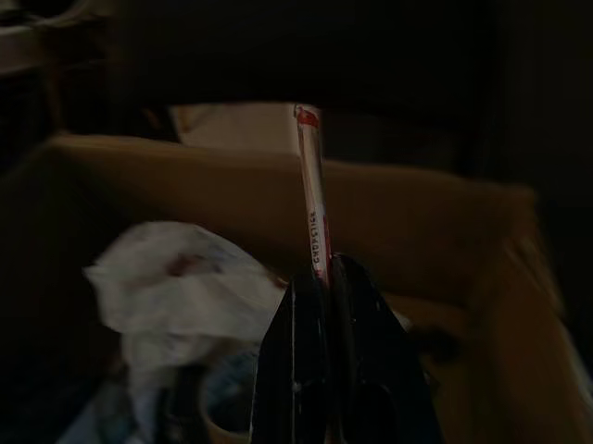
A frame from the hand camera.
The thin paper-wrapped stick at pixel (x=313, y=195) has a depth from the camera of 9.7 cm.
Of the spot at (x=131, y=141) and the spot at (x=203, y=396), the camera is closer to the spot at (x=203, y=396).
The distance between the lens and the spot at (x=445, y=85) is 37.3 cm.
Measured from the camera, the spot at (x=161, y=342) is 30.6 cm away.
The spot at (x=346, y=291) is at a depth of 8.0 cm.
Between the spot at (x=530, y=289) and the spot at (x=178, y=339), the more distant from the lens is the spot at (x=178, y=339).
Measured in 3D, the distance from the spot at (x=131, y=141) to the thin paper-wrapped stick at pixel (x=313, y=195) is 31.9 cm.
